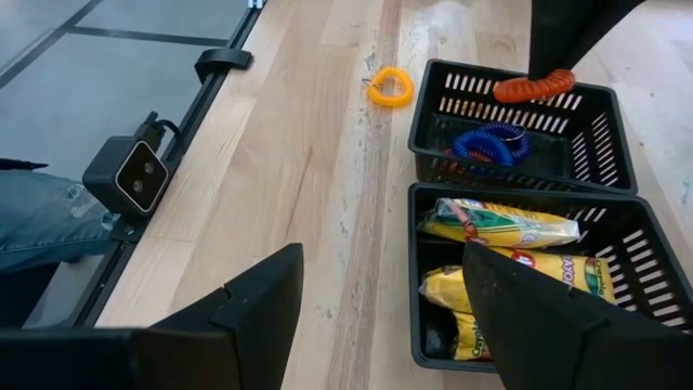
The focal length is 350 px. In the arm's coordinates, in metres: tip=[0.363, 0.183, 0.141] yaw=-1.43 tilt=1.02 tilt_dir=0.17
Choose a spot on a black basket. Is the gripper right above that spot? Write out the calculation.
Black basket: at (624, 238)
Spot straight below the gripper: (373, 363)
Gap right in the image: about 0.169 m
Gap up in the image: about 0.070 m
Image right, in the arm's axes = (cos(yaw), sin(yaw)) = (cos(-1.43), sin(-1.43)) = (0.140, -0.990)
Image up, in the arm's axes = (-sin(yaw), cos(yaw)) = (0.990, 0.140)
Move = gap right * image right + gap up * image up = 0.169 * (0.140, -0.990) + 0.070 * (0.990, 0.140) = (0.093, -0.158) m
Target = tip + move = (0.363, 0.183) + (0.093, -0.158) = (0.456, 0.025) m
Distance to move = sqrt(0.093^2 + (-0.158)^2) = 0.183 m
Lined up (within 0.02 m)? 0.183 >= 0.02, so no
